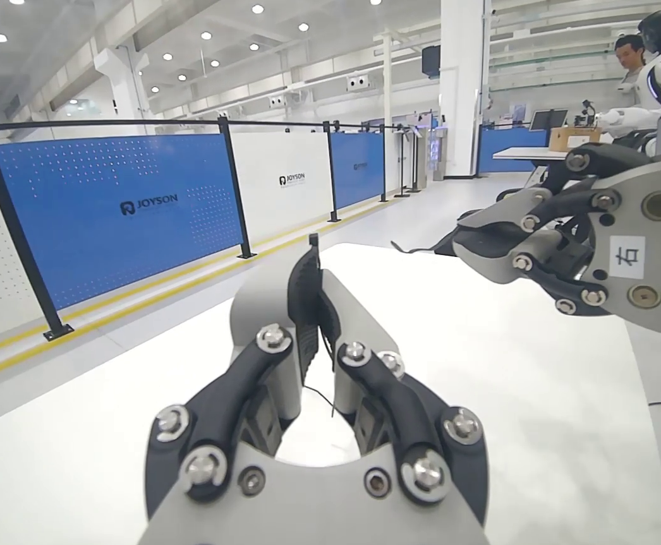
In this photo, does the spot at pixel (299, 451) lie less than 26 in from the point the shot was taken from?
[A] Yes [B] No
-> [A] Yes
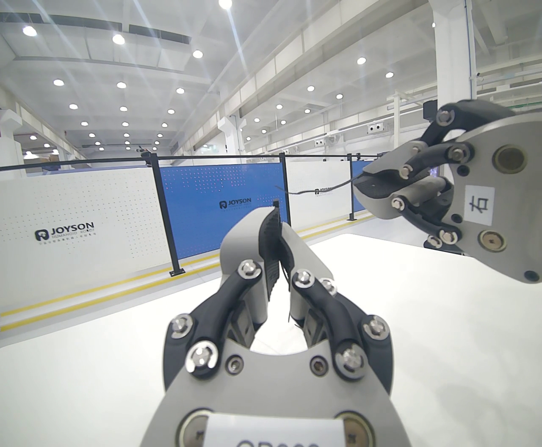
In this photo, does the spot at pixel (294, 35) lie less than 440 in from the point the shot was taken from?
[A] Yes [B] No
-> [A] Yes
